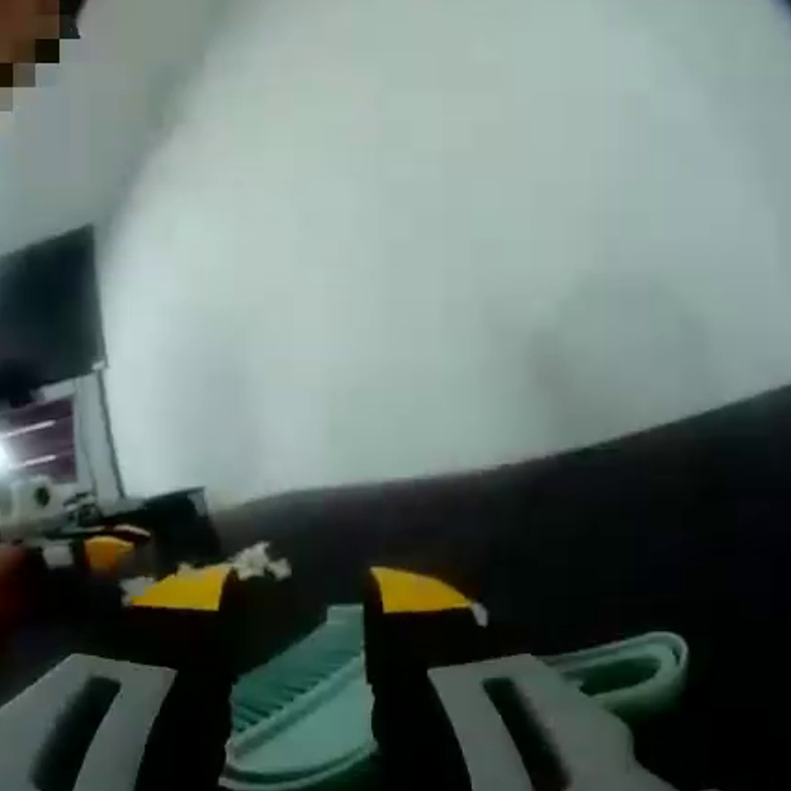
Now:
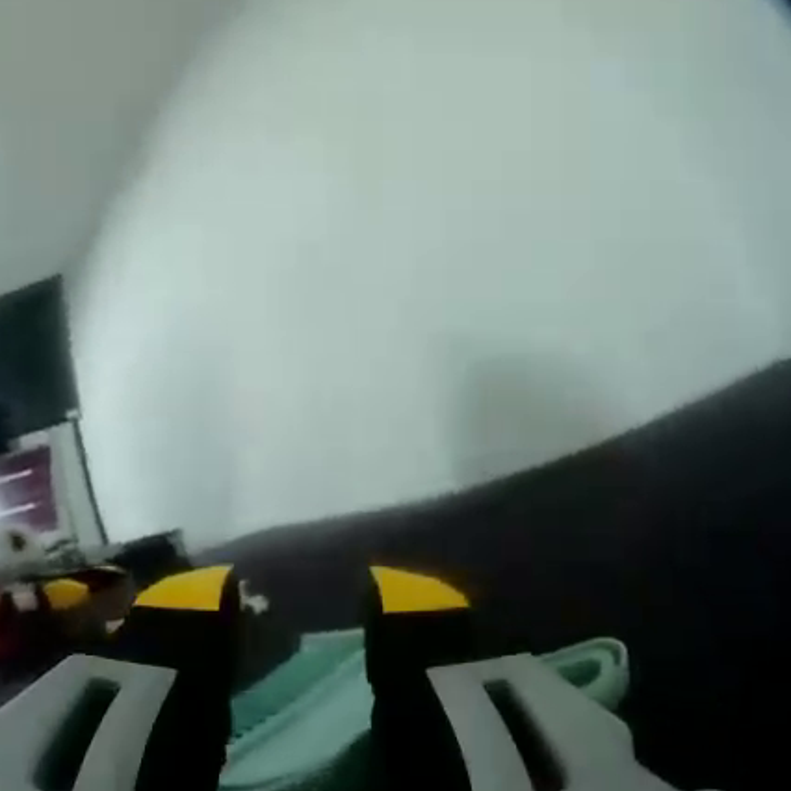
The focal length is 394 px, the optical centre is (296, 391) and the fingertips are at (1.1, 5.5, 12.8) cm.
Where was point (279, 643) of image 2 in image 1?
[304, 612]
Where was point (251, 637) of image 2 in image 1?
[273, 606]
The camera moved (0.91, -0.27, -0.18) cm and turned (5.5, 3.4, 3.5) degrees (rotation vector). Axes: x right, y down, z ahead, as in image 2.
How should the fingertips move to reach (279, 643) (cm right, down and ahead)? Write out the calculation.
In image 1: (304, 612)
Lens distortion: too large to triangulate
Depth ≈ 26.1 cm
Right of the camera ≈ -1.3 cm
Down from the camera ≈ 19.7 cm
From the fingertips = (right, down, depth) - fingertips = (-1.3, 19.7, 26.1) - (1.1, 5.5, 12.8) = (-2.4, 14.2, 13.3) cm
Between the fingers? no
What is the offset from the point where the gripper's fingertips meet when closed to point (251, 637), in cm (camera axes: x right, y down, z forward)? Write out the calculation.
In image 1: (273, 606)
Lens distortion: too large to triangulate
Depth ≈ 29.1 cm
Right of the camera ≈ -3.9 cm
Down from the camera ≈ 21.4 cm
From the fingertips = (right, down, depth) - fingertips = (-3.9, 21.4, 29.1) - (1.1, 5.5, 12.8) = (-5.0, 15.9, 16.3) cm
Between the fingers? no
